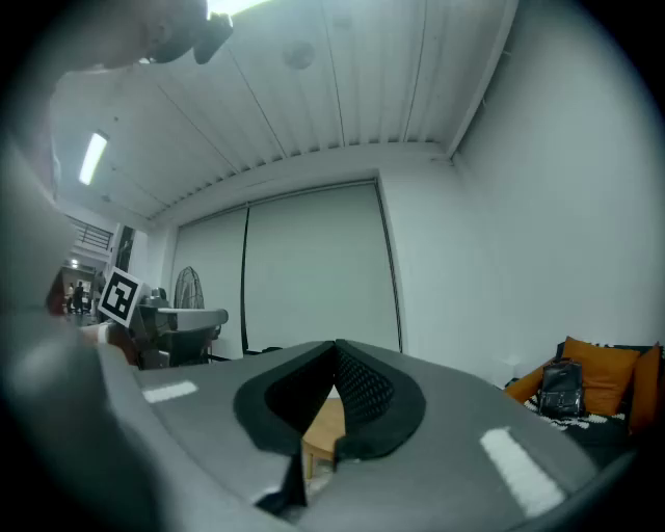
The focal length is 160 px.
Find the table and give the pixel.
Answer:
(324, 426)

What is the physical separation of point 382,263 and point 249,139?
6.513 ft

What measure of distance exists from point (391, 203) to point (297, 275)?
1241 millimetres

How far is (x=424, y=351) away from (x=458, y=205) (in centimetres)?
148.6

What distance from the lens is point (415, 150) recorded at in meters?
1.459

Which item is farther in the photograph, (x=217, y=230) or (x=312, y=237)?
(x=217, y=230)

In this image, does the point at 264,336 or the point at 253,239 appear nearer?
the point at 264,336

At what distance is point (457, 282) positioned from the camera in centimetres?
120.3

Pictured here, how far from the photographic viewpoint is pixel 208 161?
146.0 centimetres

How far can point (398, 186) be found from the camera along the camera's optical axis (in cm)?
149.8

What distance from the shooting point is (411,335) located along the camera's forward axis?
119.0 cm

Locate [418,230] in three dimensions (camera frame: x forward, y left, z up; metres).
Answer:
(1.369, -0.795, 0.329)

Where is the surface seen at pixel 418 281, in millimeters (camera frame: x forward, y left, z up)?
(1276, -734, -142)

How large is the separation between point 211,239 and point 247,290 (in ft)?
3.732

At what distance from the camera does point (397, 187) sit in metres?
1.498

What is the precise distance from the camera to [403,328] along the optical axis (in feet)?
4.299

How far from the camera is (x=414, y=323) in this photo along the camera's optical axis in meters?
1.208
